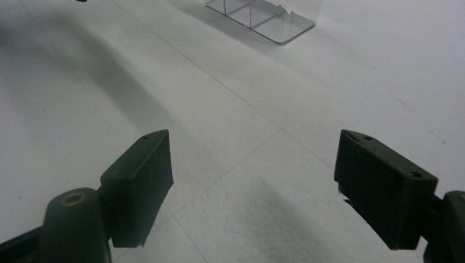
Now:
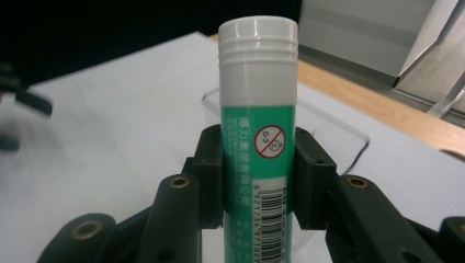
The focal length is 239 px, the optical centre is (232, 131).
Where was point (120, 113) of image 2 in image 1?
out of view
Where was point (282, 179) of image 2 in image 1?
out of view
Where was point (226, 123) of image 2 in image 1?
moved
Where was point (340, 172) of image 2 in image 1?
[328, 2]
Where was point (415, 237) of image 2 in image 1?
on the gripper
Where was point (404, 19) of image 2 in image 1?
out of view
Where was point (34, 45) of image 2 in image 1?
out of view
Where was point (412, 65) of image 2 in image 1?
out of view
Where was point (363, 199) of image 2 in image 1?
on the gripper
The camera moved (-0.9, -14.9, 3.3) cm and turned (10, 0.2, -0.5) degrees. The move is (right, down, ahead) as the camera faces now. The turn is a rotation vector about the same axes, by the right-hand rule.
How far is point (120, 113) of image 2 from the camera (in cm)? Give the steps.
In image 1: out of view, so can't triangulate
Estimated depth ≈ 36.9 cm
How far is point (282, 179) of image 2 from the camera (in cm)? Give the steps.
In image 1: out of view, so can't triangulate
Estimated depth ≈ 8.2 cm
